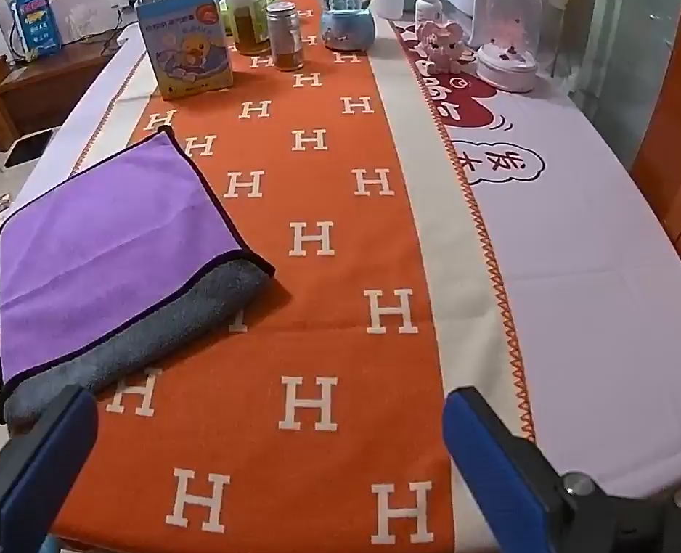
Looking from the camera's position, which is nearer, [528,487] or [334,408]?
[528,487]

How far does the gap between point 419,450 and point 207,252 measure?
280 mm

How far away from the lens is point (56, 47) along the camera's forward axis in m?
1.95

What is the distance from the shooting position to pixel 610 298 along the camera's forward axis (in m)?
0.40

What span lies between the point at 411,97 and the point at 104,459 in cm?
60.7

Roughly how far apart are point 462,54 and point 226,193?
18.95 inches

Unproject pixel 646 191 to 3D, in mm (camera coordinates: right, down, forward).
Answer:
(443, -113, 516)

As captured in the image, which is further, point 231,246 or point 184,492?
point 231,246

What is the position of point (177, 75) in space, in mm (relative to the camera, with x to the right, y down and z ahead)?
(-252, -324, 623)

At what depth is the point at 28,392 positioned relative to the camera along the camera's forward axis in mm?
316

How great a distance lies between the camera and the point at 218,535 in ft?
0.90

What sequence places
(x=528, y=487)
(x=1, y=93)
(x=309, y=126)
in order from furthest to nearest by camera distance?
1. (x=1, y=93)
2. (x=309, y=126)
3. (x=528, y=487)

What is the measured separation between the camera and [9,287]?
0.41 meters

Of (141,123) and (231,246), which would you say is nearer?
(231,246)

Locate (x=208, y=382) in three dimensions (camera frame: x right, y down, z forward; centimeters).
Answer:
(-10.8, 9.0, 35.2)

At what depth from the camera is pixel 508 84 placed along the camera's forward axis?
63.7 cm

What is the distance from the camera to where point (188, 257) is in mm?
433

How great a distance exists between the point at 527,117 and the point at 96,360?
0.64 metres

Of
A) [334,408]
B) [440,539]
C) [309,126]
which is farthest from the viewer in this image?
[309,126]

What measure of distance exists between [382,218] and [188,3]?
436 millimetres

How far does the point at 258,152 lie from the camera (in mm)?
548

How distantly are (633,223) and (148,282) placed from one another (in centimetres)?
56.5

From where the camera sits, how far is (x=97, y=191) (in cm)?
50.5
